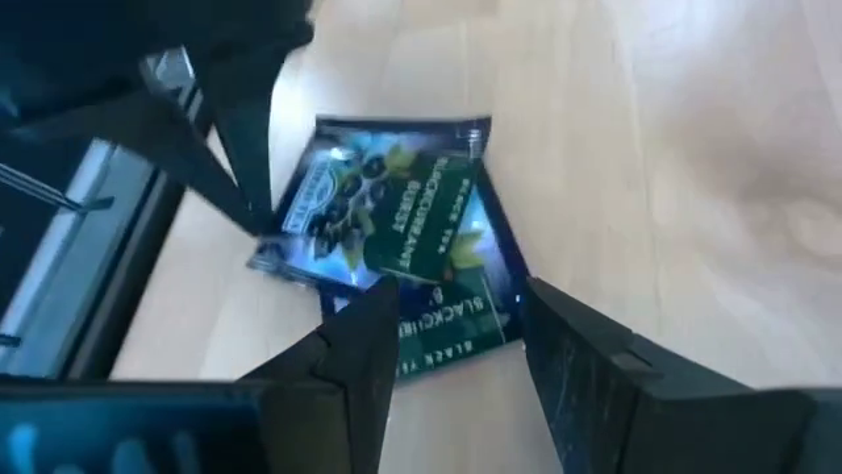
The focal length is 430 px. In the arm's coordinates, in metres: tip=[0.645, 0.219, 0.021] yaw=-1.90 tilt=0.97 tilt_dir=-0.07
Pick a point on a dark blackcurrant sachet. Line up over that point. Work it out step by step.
Dark blackcurrant sachet: at (382, 231)
Spot straight below the gripper: (472, 321)
Error right in the image ~ -0.025 m
Error up in the image ~ 0.030 m
Image right, in the arm's axes = (cos(yaw), sin(yaw)) = (cos(-1.90), sin(-1.90)) = (-0.323, -0.946)
Image up, in the arm's axes = (-sin(yaw), cos(yaw)) = (0.946, -0.323)
Move = error right * image right + error up * image up = -0.025 * (-0.323, -0.946) + 0.030 * (0.946, -0.323) = (0.036, 0.014) m
New position = tip + move = (0.645, 0.219) + (0.036, 0.014) = (0.681, 0.233) m
Distance to move = sqrt(0.036**2 + 0.014**2) = 0.039 m
Lined up before the move (within 0.02 m)? 0.039 >= 0.02, so no
